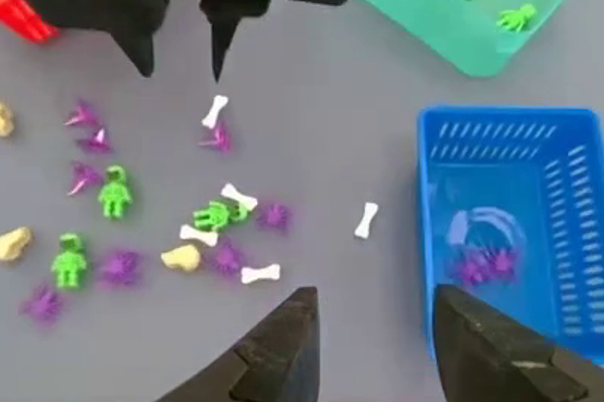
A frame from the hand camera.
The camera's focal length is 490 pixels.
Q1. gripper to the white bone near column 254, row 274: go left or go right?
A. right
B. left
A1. B

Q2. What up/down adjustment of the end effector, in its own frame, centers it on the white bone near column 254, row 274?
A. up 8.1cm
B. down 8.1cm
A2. B

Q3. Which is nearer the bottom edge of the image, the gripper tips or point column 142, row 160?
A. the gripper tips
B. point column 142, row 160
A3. A

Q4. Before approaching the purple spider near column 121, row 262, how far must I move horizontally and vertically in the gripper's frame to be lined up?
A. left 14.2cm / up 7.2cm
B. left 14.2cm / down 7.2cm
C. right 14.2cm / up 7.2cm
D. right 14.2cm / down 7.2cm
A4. B

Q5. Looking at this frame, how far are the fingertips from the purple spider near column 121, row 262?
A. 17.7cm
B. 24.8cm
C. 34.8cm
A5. B

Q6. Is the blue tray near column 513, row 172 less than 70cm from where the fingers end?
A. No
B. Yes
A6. B

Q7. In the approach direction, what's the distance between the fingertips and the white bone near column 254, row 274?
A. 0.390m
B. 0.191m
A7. B

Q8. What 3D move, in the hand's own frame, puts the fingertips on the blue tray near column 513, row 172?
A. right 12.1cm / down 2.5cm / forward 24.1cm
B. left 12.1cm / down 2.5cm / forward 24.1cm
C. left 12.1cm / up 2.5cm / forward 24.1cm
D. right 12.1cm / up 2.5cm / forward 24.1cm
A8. A

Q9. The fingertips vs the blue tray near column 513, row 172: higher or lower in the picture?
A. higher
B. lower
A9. B

